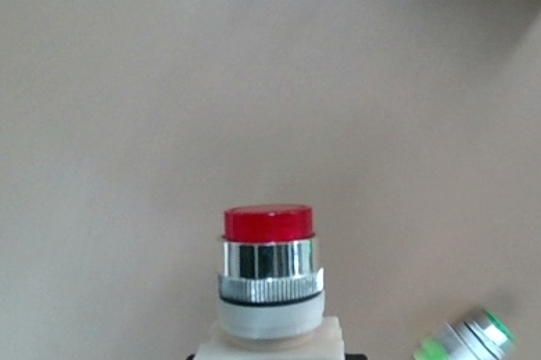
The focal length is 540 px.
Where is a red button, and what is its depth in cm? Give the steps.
Pixel: (273, 223)
Opposite edges: (224, 226), (312, 221)
Span in pixels = sqrt((312 - 224)^2 + (226 - 221)^2) = 88 px
True span ≈ 2.3 cm
Distance = focal length * true span / span in pixels = 540 * 2.3 / 88 = 14.1 cm
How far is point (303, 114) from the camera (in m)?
0.338
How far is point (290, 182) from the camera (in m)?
0.348
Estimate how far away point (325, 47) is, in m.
0.329
